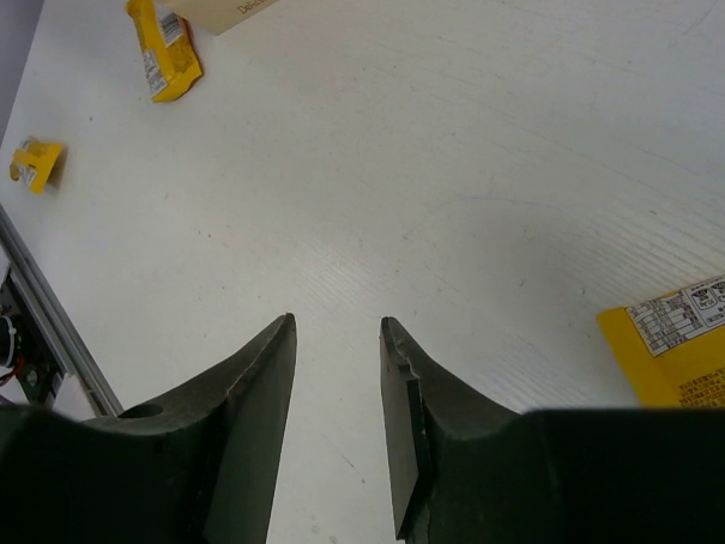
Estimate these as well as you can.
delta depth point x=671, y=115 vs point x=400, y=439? 130 mm
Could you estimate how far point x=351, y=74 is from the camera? 327 mm
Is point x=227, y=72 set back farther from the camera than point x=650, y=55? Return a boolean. True
